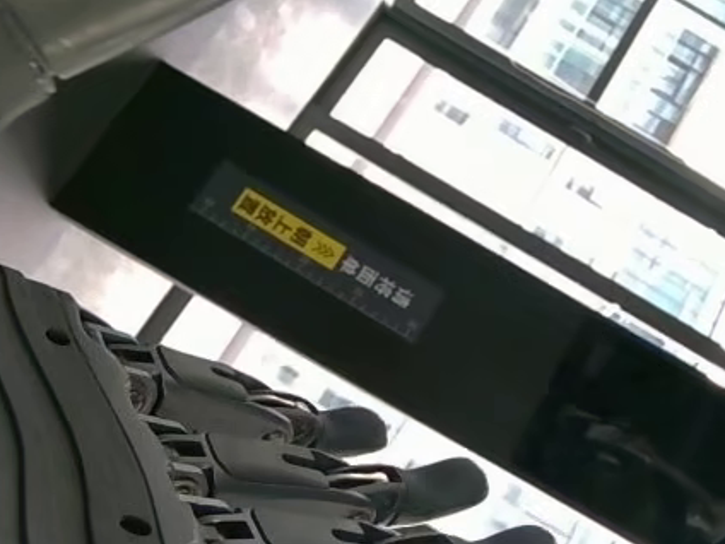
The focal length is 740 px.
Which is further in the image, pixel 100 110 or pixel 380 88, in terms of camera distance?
pixel 380 88

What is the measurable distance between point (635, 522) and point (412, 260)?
255 mm

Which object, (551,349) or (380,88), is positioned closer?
(551,349)

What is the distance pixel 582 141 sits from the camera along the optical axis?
107.26 inches

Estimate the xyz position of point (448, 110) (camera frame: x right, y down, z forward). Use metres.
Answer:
(0.338, -0.612, 2.830)

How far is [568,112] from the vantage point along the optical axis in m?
2.731

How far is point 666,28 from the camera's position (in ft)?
9.498

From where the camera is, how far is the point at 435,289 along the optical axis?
22.03 inches

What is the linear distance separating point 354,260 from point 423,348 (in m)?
0.085

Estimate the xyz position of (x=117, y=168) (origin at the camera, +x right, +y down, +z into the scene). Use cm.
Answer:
(-18.6, -7.8, 59.9)

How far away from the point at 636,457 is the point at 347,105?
248.8cm

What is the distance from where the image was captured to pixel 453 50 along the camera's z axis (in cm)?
284.3

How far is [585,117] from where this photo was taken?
106.93 inches

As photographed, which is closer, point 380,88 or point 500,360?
point 500,360

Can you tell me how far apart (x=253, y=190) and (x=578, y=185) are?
2.294m

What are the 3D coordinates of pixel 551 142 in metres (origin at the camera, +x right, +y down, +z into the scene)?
(0.718, -0.486, 2.751)

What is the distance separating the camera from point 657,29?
289.4 cm

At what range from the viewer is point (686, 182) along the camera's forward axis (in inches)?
102.73

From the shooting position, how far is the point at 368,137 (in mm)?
2815

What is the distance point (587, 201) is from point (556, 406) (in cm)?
227.0

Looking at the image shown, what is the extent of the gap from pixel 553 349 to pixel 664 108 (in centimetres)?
254.5
